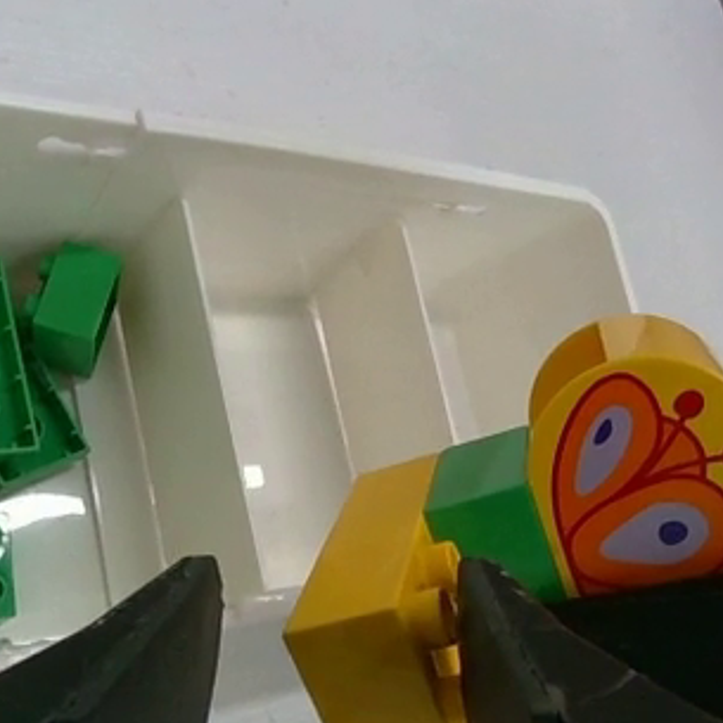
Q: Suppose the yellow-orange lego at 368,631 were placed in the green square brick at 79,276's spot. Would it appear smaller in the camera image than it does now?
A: yes
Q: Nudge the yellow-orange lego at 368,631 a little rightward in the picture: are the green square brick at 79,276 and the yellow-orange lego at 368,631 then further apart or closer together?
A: further apart
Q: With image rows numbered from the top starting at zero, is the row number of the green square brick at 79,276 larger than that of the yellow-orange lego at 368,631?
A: no
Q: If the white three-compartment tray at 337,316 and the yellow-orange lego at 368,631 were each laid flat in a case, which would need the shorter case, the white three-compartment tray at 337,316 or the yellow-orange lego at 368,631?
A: the yellow-orange lego
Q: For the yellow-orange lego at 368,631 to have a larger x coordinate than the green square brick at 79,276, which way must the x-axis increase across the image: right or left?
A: right
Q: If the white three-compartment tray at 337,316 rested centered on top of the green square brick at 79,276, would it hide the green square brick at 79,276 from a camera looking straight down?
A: yes
